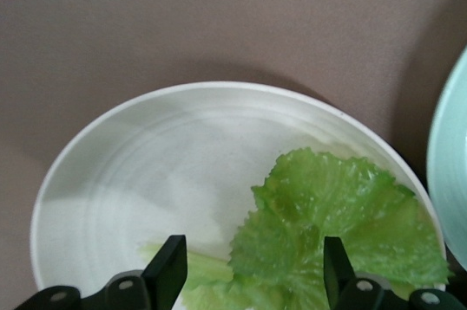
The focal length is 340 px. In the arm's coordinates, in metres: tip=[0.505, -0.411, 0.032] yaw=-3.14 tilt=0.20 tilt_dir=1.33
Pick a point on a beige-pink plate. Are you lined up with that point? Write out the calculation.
Beige-pink plate: pixel (152, 159)
Going straight down, the gripper lands at: (256, 247)
Error right in the picture ≈ -0.057 m
Error up in the picture ≈ 0.044 m
Picture right, in the arm's axes = (cos(yaw), sin(yaw)) = (cos(-3.14), sin(-3.14)) = (-1.000, -0.002)
Picture up, in the arm's axes = (-sin(yaw), cos(yaw)) = (0.002, -1.000)
Move = error right × picture right + error up × picture up = -0.057 × (-1.000, -0.002) + 0.044 × (0.002, -1.000) = (0.057, -0.044) m
Goal = tip + move = (0.505, -0.411) + (0.057, -0.044) = (0.562, -0.455) m
Distance to move = √(0.057² + (-0.044)²) = 0.072 m
Lined up (within 0.02 m)? 0.072 ≥ 0.02, so no
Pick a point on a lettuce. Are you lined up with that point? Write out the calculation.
Lettuce: pixel (333, 220)
Going straight down, the gripper lands at: (256, 247)
Error right in the picture ≈ 0.039 m
Error up in the picture ≈ 0.017 m
Picture right, in the arm's axes = (cos(yaw), sin(yaw)) = (cos(-3.14), sin(-3.14)) = (-1.000, -0.002)
Picture up, in the arm's axes = (-sin(yaw), cos(yaw)) = (0.002, -1.000)
Move = error right × picture right + error up × picture up = 0.039 × (-1.000, -0.002) + 0.017 × (0.002, -1.000) = (-0.039, -0.017) m
Goal = tip + move = (0.505, -0.411) + (-0.039, -0.017) = (0.466, -0.428) m
Distance to move = √((-0.039)² + (-0.017)²) = 0.043 m
Lined up (within 0.02 m)? 0.043 ≥ 0.02, so no
